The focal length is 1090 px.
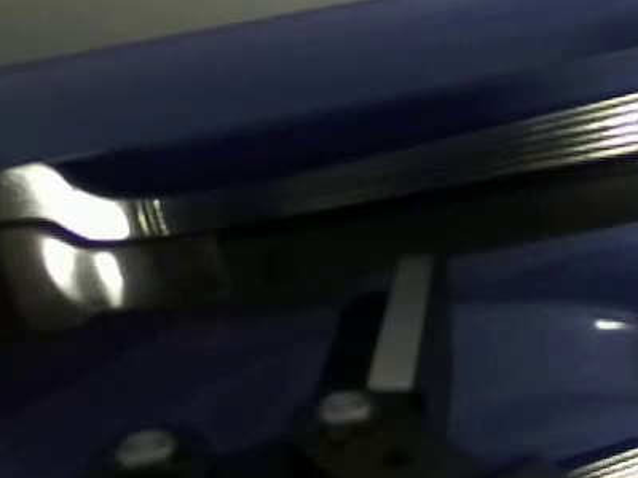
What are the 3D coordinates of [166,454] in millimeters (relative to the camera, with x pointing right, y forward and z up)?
(-14, 113, -21)

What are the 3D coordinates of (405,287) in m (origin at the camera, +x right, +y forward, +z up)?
(0.012, 0.144, -0.006)

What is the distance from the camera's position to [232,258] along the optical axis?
7.40 inches

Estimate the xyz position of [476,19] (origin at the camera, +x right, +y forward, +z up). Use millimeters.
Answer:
(20, 135, 28)

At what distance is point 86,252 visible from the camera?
18.7 cm

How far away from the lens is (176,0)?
0.609ft

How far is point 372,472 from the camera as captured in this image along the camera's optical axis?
0.349 ft

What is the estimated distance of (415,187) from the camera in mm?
181

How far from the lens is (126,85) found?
0.467 ft

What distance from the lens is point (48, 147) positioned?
14.6cm

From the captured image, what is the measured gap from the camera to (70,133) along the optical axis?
5.70 inches

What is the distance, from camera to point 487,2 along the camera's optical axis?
135 millimetres
